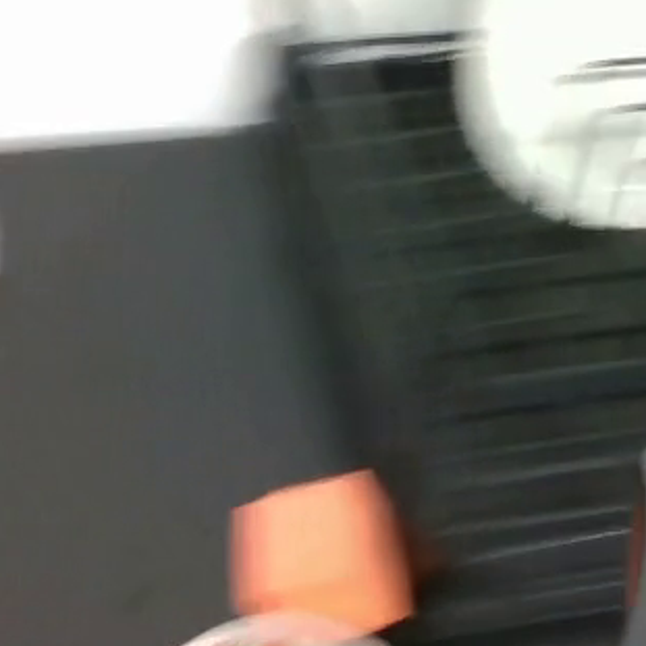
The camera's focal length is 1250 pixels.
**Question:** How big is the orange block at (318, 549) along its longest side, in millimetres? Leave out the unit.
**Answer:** 64

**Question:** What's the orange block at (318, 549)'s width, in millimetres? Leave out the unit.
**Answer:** 44

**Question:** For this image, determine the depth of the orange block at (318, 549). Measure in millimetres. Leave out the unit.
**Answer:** 420

